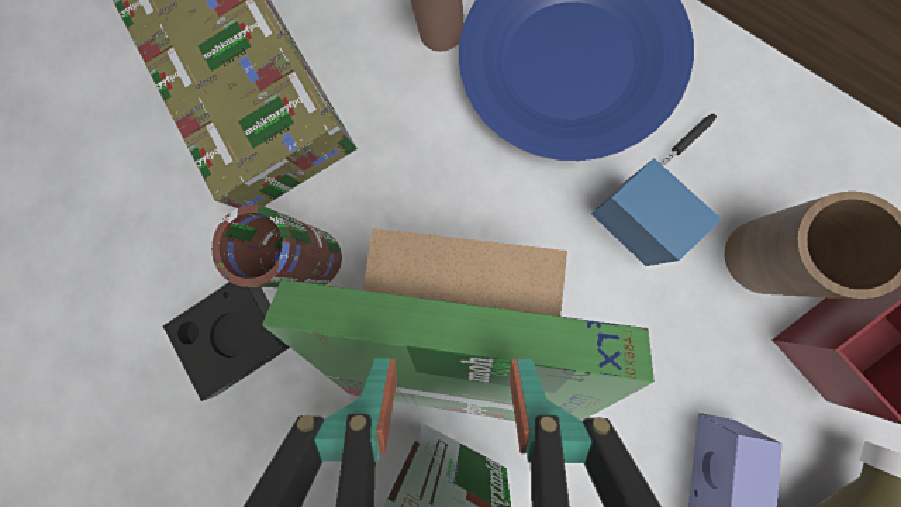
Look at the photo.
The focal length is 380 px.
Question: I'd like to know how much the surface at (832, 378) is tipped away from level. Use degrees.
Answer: 90

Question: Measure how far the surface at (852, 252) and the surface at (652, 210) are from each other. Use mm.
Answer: 129

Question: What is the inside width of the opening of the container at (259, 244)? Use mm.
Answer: 40

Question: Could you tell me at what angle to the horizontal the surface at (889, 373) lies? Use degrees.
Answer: 90

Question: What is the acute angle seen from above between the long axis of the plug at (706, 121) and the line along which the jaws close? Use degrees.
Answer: 43

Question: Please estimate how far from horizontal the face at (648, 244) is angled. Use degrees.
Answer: 90

